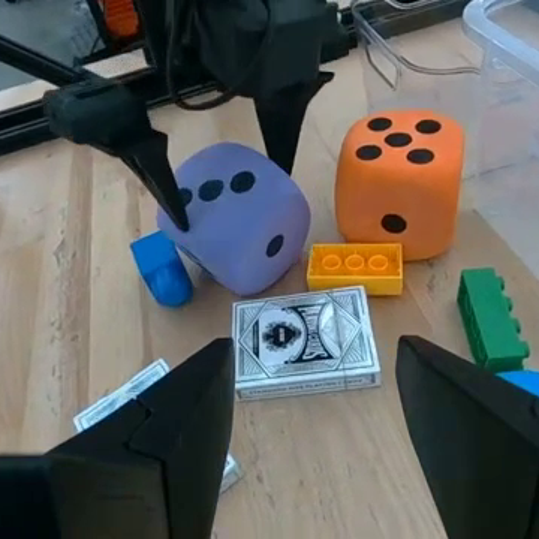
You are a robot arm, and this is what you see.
Question: Would panning the wrist camera slightly left bring the orange die located at (399, 189) nearer the image centre?
Answer: No.

Question: If you cut out the printed card pack located at (307, 343) and the orange die located at (399, 189) and pasted them in a row reversing their left-to-right order, which would be leftmost, the printed card pack located at (307, 343) or the orange die located at (399, 189)?
Answer: The orange die.

Question: Before grasping, the arm should get the yellow brick located at (355, 268) into the image centre. Should the camera yaw left or right?
Answer: Right.

